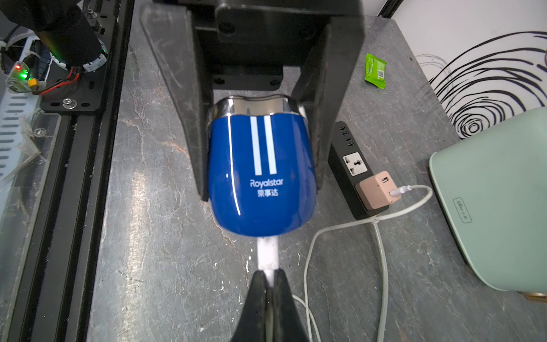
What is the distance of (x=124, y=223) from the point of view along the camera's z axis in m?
0.242

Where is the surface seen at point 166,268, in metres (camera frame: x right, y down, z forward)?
(-0.125, 0.112, 0.235)

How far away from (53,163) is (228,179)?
12.09 inches

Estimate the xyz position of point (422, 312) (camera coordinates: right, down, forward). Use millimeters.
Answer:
(229, 197, 284)

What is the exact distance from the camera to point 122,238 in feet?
0.775

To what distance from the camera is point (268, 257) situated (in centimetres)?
9.0

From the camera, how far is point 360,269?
0.941ft

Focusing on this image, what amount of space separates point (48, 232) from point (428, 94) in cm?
75.9

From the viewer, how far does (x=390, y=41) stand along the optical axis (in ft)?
1.771

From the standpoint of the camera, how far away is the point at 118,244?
23.3cm

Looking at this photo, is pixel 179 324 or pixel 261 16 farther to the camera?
pixel 179 324

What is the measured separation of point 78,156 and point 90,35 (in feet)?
0.532

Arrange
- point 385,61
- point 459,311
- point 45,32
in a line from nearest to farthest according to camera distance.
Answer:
point 45,32
point 459,311
point 385,61

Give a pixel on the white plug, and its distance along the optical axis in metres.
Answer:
[267,252], 0.091 metres

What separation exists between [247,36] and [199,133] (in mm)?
52

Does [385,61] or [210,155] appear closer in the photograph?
[210,155]

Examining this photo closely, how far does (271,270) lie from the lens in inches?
3.50

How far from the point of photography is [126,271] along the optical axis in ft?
0.739
